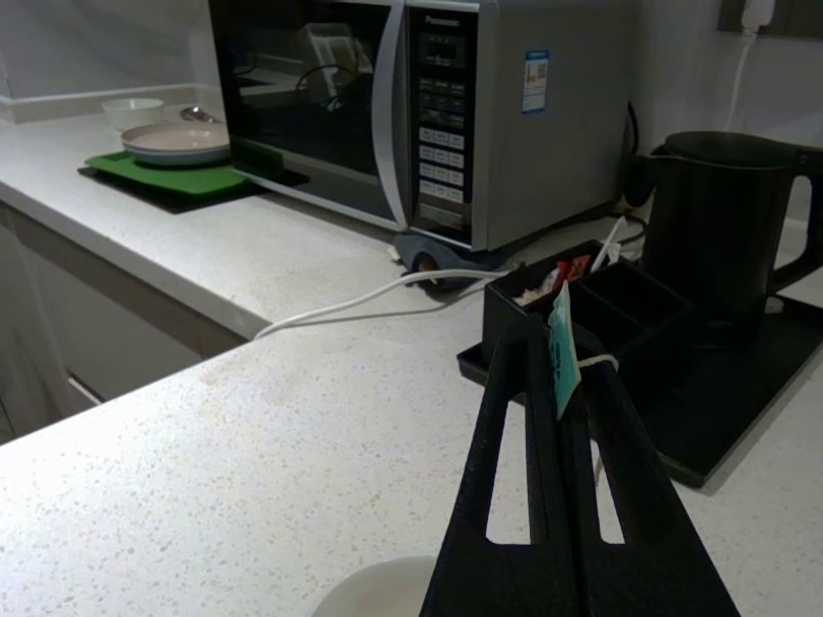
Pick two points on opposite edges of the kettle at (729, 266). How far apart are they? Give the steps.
True span ≈ 19.6 cm
Edges: (727, 344), (735, 133)
Span in pixels = √((735 − 727)² + (344 − 133)²) = 211 px
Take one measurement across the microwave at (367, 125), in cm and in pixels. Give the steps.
True span ≈ 55.2 cm
Edges: (228, 125), (624, 125)
Span in pixels = 624 − 228 = 396 px
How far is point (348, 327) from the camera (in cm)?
65.7
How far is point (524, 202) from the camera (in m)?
0.785
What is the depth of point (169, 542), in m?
0.416
